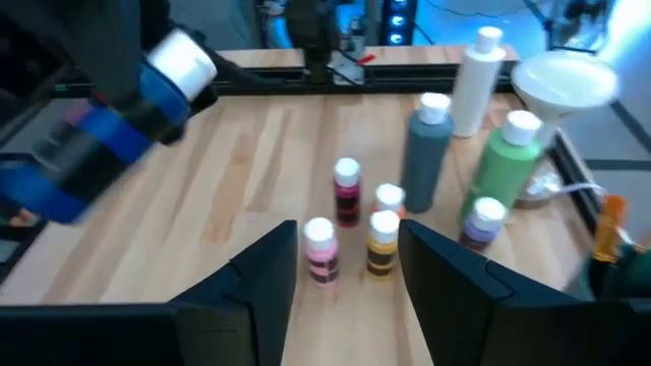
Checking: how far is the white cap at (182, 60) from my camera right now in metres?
approx. 0.147 metres
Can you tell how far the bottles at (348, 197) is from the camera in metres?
approx. 0.384 metres
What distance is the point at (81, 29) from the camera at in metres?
approx. 0.137 metres
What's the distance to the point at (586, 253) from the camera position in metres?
approx. 0.381 metres
